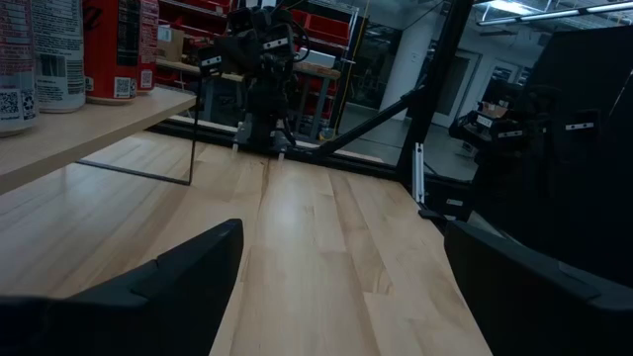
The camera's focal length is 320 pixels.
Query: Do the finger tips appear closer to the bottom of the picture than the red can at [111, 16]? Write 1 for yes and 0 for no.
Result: 1
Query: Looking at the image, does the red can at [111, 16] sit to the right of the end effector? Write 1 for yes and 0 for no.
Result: 0
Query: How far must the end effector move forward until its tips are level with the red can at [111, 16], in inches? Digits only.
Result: 8.9
